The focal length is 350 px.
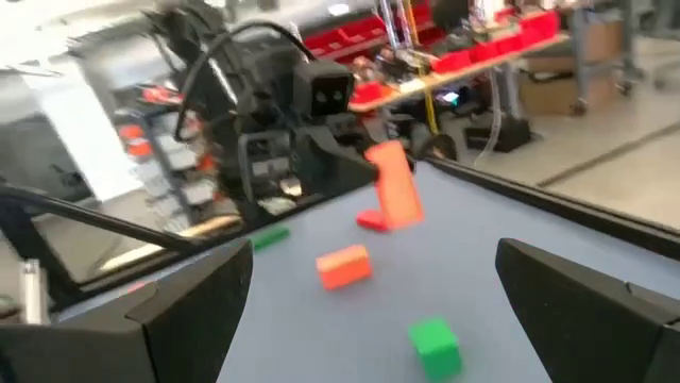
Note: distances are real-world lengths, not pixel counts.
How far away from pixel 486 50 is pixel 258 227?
2.492 metres

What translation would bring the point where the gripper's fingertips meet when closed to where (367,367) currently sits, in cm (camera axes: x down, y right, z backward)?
(13.5, 1.2, -19.1)

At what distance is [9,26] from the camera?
3.564 metres

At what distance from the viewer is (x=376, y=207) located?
58.0cm

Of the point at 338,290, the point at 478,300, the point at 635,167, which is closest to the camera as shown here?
the point at 478,300

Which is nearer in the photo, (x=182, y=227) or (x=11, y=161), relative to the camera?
(x=182, y=227)

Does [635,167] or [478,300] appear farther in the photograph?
[635,167]

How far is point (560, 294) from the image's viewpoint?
7.9 centimetres

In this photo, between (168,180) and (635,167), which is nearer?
(635,167)

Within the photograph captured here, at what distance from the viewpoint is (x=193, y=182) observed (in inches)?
100.91

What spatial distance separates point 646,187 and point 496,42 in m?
1.409

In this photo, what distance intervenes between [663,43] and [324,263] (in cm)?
395.0

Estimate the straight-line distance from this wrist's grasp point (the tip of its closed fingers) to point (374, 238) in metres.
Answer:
0.390

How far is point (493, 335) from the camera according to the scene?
0.290 meters

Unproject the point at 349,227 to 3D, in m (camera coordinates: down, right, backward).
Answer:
(0.055, 0.011, -0.554)

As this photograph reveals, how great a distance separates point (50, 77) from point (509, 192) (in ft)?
16.478

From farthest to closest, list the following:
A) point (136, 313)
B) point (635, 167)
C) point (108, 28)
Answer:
point (108, 28)
point (635, 167)
point (136, 313)

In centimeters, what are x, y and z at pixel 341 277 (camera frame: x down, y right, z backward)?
(10.1, 0.0, -41.2)

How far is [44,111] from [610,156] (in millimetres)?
5388

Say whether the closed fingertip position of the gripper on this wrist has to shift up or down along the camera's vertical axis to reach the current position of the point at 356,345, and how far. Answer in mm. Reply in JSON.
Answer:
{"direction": "down", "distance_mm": 127}

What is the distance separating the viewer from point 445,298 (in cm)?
34.7

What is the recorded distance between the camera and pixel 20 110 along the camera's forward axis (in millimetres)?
3839

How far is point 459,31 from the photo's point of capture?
3.894 meters

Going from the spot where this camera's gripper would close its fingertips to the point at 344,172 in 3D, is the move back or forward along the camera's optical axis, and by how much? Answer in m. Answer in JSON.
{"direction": "forward", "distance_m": 0.167}

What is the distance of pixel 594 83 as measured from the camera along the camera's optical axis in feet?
9.350

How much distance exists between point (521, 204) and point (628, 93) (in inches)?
133.93

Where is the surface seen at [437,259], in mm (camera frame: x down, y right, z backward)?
(79, 114, -409)
